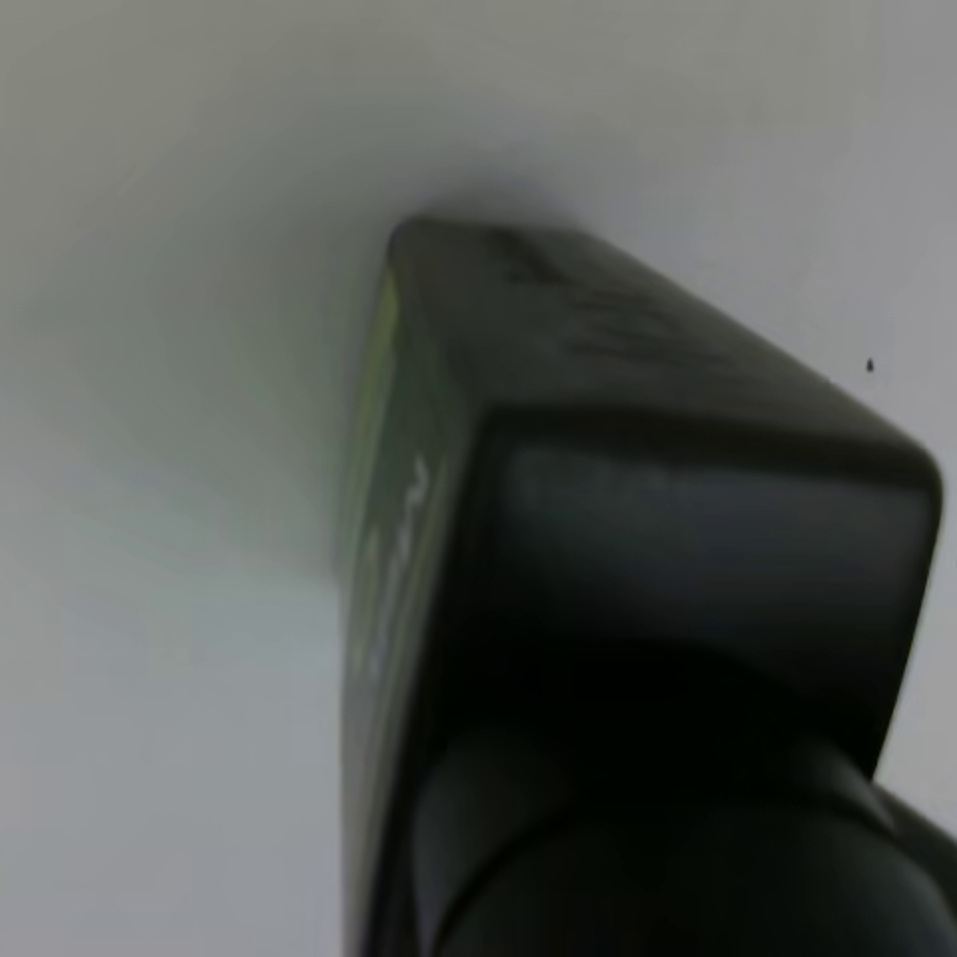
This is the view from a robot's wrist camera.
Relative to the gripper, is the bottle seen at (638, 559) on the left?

No.

